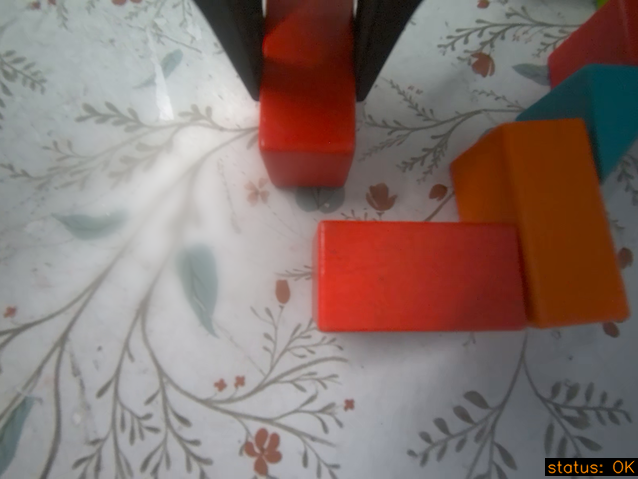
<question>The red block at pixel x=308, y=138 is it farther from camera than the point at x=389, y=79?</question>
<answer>No</answer>
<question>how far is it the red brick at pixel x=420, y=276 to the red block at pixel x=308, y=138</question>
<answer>The distance is about 1.9 inches.</answer>
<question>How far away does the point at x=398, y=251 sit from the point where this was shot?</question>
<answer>Around 3.0 inches.</answer>
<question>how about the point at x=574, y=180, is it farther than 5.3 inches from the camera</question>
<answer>No</answer>
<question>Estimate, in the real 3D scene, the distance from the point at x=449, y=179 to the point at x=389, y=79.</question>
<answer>Roughly 1.9 inches in a straight line.</answer>
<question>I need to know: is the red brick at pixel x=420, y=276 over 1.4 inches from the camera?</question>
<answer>Yes</answer>
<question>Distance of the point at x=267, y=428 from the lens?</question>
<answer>Depth: 3.7 inches.</answer>
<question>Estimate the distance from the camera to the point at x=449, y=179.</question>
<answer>The depth is 4.4 inches.</answer>
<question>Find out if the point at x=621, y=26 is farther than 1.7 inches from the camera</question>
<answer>Yes</answer>
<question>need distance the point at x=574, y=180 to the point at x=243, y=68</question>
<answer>Just about 4.1 inches.</answer>
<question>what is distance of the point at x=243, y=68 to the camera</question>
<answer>Depth: 3.0 inches.</answer>
